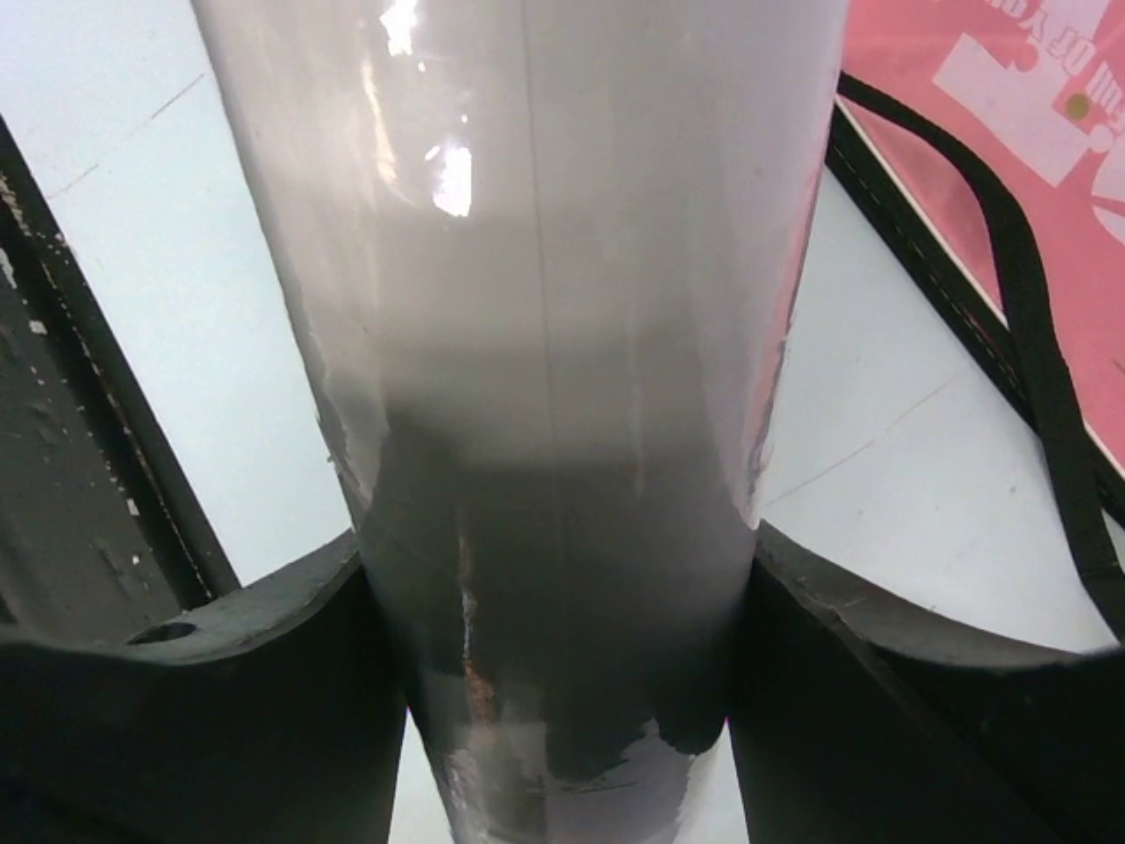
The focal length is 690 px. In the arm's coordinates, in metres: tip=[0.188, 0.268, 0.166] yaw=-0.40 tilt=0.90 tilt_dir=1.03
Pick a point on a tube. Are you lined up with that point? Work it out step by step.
Tube: pixel (537, 206)
Going straight down, the gripper lands at: (564, 504)
Error right in the image ≈ -0.017 m
Error up in the image ≈ 0.036 m
Image right, in the arm's axes = (cos(yaw), sin(yaw)) = (cos(-0.40), sin(-0.40)) = (0.921, -0.389)
Image up, in the arm's axes = (-sin(yaw), cos(yaw)) = (0.389, 0.921)
Move = error right · image right + error up · image up = -0.017 · (0.921, -0.389) + 0.036 · (0.389, 0.921) = (-0.002, 0.040) m
Goal = tip + move = (0.188, 0.268) + (-0.002, 0.040) = (0.186, 0.308) m
Length of the move = √((-0.002)² + 0.040²) = 0.040 m
Lined up (within 0.02 m)? 0.040 ≥ 0.02, so no
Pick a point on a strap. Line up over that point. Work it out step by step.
Strap: pixel (1022, 273)
Going straight down, the gripper lands at: (564, 504)
Error right in the image ≈ 0.235 m
Error up in the image ≈ 0.088 m
Image right, in the arm's axes = (cos(yaw), sin(yaw)) = (cos(-0.40), sin(-0.40)) = (0.921, -0.389)
Image up, in the arm's axes = (-sin(yaw), cos(yaw)) = (0.389, 0.921)
Move = error right · image right + error up · image up = 0.235 · (0.921, -0.389) + 0.088 · (0.389, 0.921) = (0.251, -0.010) m
Goal = tip + move = (0.188, 0.268) + (0.251, -0.010) = (0.439, 0.258) m
Length of the move = √(0.251² + (-0.010)²) = 0.251 m
Lined up to begin with (within 0.02 m)? 0.251 ≥ 0.02, so no
